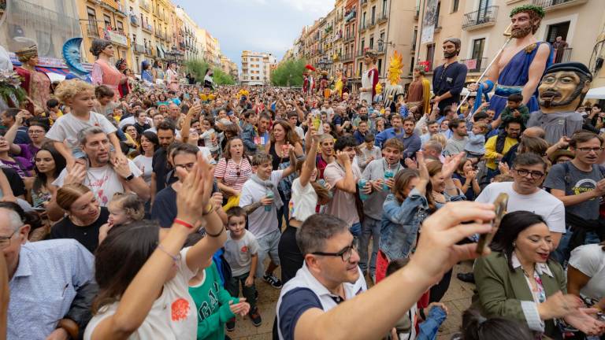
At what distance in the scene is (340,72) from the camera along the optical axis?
15430mm

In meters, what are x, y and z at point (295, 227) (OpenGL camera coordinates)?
(-0.07, -0.57, -2.78)

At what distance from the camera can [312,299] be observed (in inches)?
49.2

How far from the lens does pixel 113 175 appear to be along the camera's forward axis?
9.68ft

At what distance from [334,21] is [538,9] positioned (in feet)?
165

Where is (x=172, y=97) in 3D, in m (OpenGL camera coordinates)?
(-5.79, 3.23, -12.51)

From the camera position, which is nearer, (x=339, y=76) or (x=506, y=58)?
(x=506, y=58)

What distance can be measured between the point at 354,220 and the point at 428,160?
1.11m

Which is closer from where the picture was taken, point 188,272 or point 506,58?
point 188,272

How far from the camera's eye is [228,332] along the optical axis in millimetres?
2914

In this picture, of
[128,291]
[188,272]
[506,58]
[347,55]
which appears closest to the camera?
[128,291]

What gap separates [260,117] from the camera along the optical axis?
20.3ft

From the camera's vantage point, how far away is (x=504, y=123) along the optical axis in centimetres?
432

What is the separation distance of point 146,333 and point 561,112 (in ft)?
17.1

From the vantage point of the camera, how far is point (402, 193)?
2699mm

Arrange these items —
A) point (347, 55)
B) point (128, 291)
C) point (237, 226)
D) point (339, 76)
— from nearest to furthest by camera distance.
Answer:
point (128, 291), point (237, 226), point (339, 76), point (347, 55)

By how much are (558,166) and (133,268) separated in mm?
3707

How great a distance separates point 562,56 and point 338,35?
116 feet

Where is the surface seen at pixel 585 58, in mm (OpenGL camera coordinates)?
(12464, 4906, -12406)

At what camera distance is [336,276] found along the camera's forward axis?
4.86ft

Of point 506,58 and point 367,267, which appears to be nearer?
point 367,267

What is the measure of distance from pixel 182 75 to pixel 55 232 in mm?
46062

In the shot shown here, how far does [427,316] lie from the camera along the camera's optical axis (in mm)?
2143
